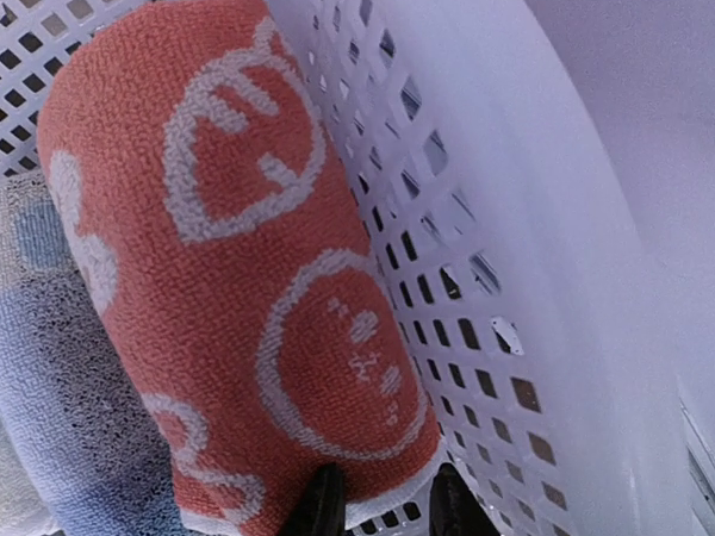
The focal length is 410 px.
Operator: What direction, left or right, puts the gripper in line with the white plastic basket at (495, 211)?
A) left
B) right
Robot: B)
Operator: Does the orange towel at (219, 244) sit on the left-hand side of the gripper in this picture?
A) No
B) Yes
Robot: B)
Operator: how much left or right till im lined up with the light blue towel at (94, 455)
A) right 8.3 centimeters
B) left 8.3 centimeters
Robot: B)
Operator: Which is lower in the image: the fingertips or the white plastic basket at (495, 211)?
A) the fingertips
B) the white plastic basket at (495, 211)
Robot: A)
